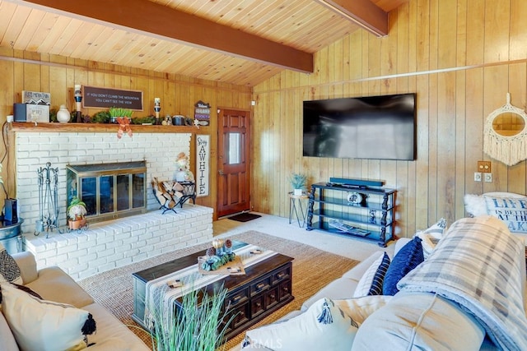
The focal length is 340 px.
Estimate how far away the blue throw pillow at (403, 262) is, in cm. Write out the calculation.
Edge pixels: (422, 243), (382, 291)
True size: about 31.0 cm
Apparent size = sqrt((422 - 382)^2 + (291 - 243)^2) = 62 px
Depth = focal length * true size / apparent size = 340 * 31.0 / 62 = 170.0 cm
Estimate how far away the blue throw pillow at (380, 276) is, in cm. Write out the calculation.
Edge pixels: (385, 252), (375, 295)
True size: about 23.1 cm
Apparent size = sqrt((385 - 375)^2 + (295 - 252)^2) = 44 px
Depth = focal length * true size / apparent size = 340 * 23.1 / 44 = 178.5 cm
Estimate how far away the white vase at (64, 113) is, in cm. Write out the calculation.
Edge pixels: (63, 104), (63, 123)
True size: about 21.2 cm
Apparent size = 123 - 104 = 19 px
Depth = focal length * true size / apparent size = 340 * 21.2 / 19 = 379.4 cm
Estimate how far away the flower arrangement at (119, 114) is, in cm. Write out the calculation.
Edge pixels: (108, 111), (132, 111)
True size: about 31.0 cm
Apparent size = 132 - 108 = 24 px
Depth = focal length * true size / apparent size = 340 * 31.0 / 24 = 439.2 cm
